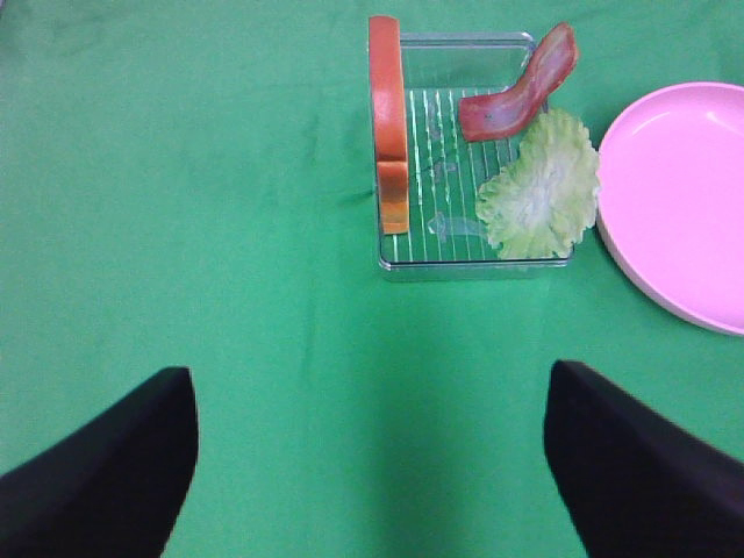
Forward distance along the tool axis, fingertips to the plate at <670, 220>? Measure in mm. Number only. 321
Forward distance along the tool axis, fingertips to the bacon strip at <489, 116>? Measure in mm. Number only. 385
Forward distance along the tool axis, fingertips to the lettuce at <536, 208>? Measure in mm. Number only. 305
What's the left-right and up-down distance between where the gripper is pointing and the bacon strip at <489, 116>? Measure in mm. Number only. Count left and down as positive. (-106, -9)
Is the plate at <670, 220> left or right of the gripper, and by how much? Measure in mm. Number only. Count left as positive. -236
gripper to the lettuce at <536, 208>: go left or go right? right
